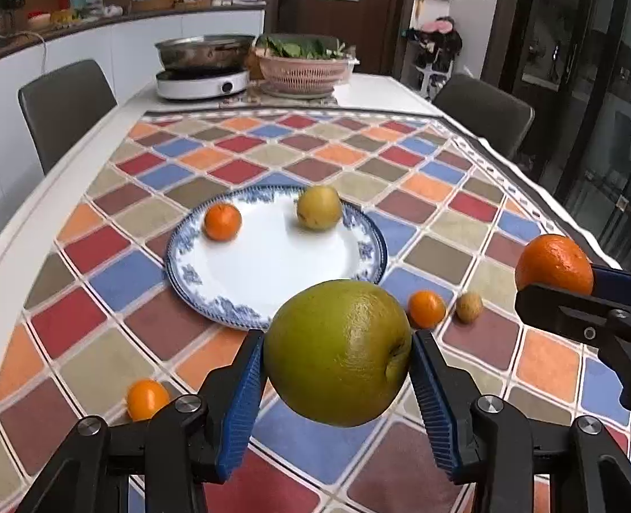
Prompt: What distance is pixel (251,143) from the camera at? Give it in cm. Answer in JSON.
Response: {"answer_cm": 55.7}

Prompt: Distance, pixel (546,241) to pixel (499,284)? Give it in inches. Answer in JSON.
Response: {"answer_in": 8.8}

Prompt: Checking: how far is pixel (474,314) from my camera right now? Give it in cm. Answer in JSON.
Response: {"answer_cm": 28.2}

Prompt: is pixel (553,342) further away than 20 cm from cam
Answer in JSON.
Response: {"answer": true}

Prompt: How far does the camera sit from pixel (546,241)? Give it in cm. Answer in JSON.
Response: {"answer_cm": 13.4}

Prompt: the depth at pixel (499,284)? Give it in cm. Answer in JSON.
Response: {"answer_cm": 33.6}

